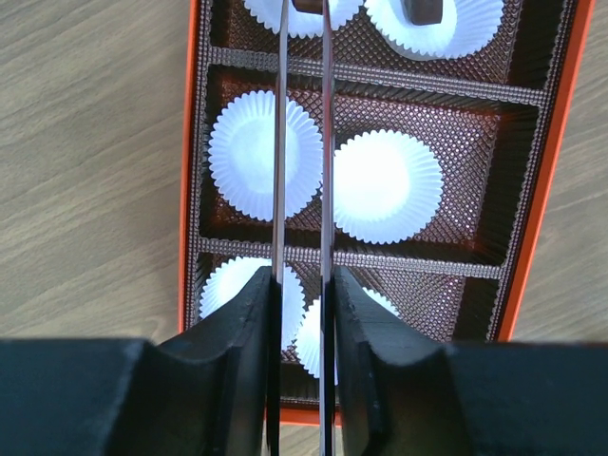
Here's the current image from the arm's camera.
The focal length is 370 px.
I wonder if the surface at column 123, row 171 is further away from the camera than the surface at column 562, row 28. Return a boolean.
true

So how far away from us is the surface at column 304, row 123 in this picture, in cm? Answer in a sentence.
The surface at column 304, row 123 has a depth from the camera of 21.4 cm.

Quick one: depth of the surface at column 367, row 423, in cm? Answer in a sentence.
The distance from the camera to the surface at column 367, row 423 is 6.8 cm.

